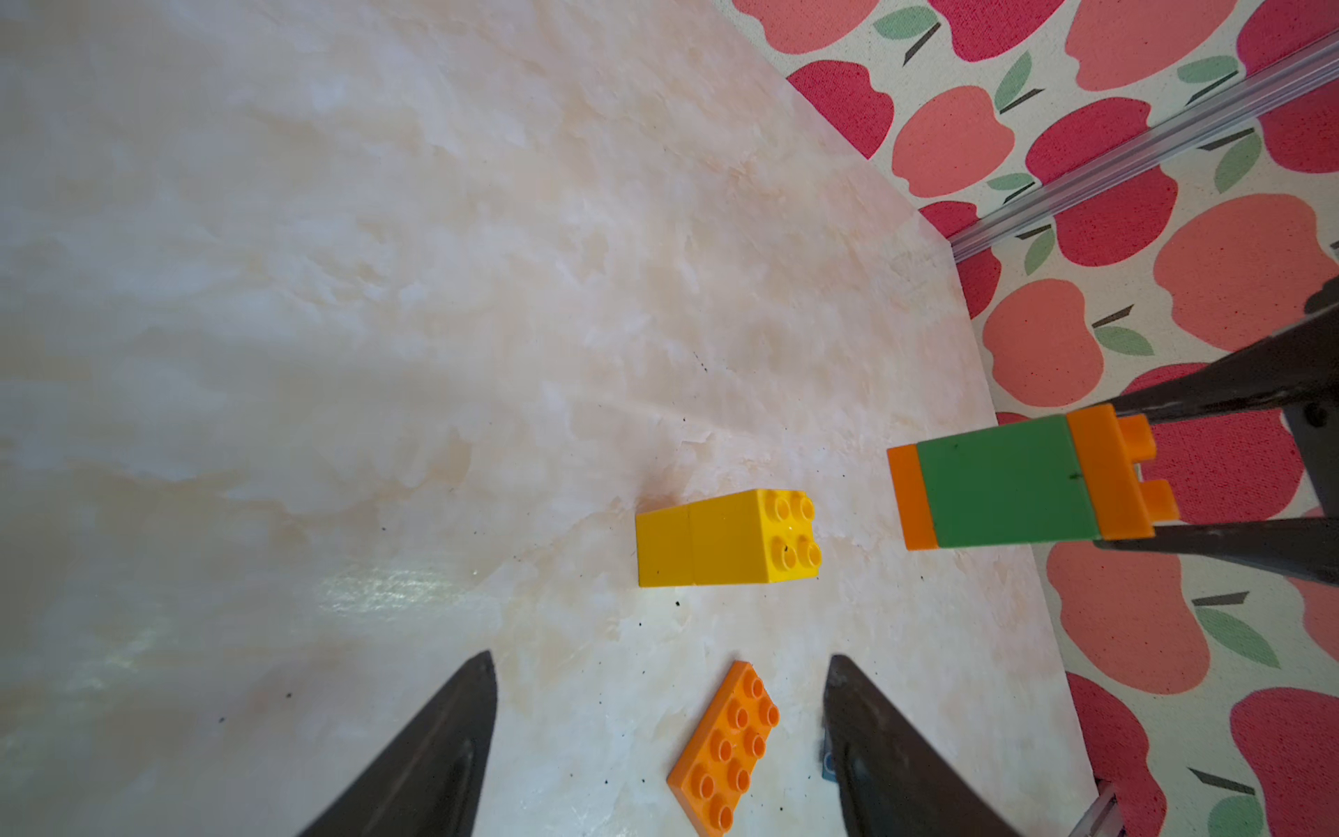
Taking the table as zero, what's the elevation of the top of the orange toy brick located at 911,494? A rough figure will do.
Measured up from the table, the highest point of the orange toy brick located at 911,494 is at 123 millimetres.
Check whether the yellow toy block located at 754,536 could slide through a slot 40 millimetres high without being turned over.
No.
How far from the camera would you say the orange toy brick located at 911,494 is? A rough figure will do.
The picture puts the orange toy brick located at 911,494 at a depth of 156 millimetres.
